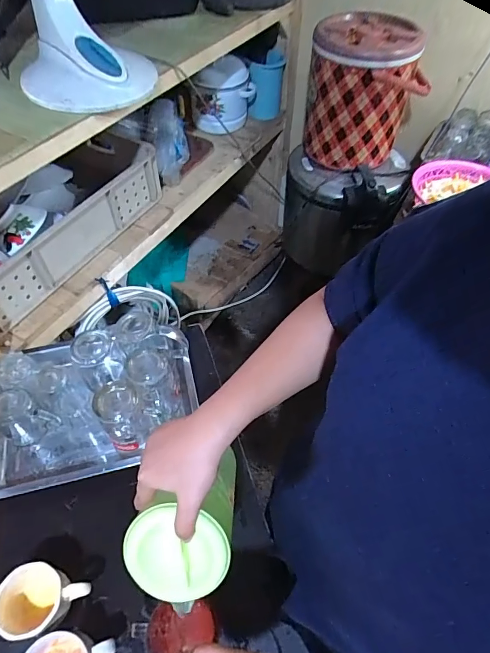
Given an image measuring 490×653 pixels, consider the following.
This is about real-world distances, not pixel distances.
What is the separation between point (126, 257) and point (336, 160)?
26.39 inches

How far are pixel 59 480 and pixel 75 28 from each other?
2.533 ft

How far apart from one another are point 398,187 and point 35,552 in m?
1.187

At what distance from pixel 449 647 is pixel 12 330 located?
33.75 inches

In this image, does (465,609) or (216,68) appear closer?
(465,609)

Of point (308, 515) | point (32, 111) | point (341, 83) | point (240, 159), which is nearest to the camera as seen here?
point (308, 515)

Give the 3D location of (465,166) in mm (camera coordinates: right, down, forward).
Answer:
(555, -404, 1031)

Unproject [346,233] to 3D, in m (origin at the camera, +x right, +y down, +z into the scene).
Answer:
(0.302, -0.277, 1.214)

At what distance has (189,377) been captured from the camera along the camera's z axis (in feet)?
2.425

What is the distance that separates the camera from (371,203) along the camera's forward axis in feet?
3.716

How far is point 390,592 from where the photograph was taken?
27.3 centimetres

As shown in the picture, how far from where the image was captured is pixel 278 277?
1.729 meters

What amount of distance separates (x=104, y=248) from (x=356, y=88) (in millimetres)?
746

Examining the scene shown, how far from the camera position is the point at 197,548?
421 mm

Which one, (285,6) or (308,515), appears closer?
(308,515)

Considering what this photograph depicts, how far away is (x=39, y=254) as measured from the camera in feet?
2.732

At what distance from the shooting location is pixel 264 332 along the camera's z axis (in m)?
1.759

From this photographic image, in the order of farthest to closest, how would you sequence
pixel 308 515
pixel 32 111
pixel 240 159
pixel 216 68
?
pixel 240 159 > pixel 216 68 > pixel 32 111 > pixel 308 515

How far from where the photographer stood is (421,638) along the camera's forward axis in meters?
0.253

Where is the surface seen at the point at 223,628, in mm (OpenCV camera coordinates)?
(-28, 398, 539)

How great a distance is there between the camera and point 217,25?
1023mm

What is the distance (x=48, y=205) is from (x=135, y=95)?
386mm

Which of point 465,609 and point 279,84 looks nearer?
point 465,609
